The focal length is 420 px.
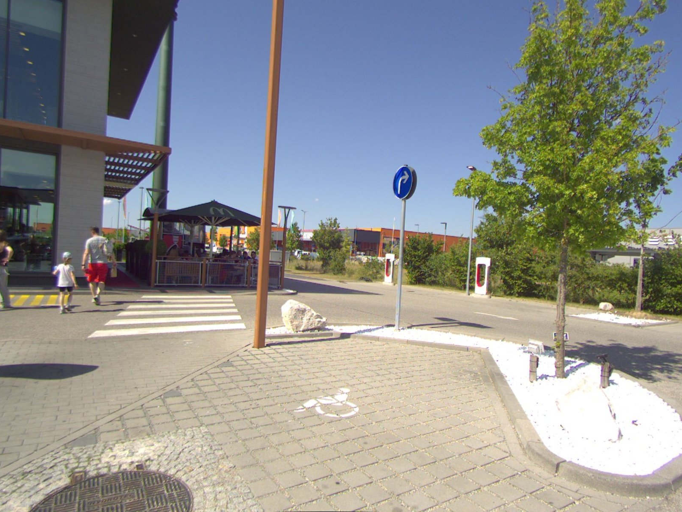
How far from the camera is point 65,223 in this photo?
468 inches

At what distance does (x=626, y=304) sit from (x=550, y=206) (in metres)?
15.4

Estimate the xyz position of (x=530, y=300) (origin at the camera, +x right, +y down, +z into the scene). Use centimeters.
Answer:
(796, 180, 1794)

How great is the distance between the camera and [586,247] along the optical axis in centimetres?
478

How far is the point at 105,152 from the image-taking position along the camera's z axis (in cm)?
1282

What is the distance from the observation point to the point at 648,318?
1310 cm

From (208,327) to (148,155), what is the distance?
7.71 m

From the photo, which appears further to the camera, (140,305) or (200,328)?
(140,305)

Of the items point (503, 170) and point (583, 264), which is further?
point (583, 264)

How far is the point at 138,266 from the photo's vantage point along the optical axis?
1513 cm

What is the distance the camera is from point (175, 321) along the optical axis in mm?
7678

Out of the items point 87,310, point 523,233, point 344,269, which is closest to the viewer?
point 523,233

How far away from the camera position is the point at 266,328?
7422 millimetres

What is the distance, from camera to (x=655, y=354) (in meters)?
7.25

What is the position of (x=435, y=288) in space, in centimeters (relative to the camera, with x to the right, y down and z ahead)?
(486, 163, 2184)

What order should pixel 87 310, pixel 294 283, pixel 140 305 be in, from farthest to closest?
pixel 294 283
pixel 140 305
pixel 87 310

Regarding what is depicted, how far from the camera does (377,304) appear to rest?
40.3 feet

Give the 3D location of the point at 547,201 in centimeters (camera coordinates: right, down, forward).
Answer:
(264, -67, 546)

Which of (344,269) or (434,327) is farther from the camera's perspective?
(344,269)

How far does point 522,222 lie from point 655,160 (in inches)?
528

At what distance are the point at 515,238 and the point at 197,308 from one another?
22.6ft

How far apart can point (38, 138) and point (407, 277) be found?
21.1m

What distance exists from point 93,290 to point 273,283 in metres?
7.69
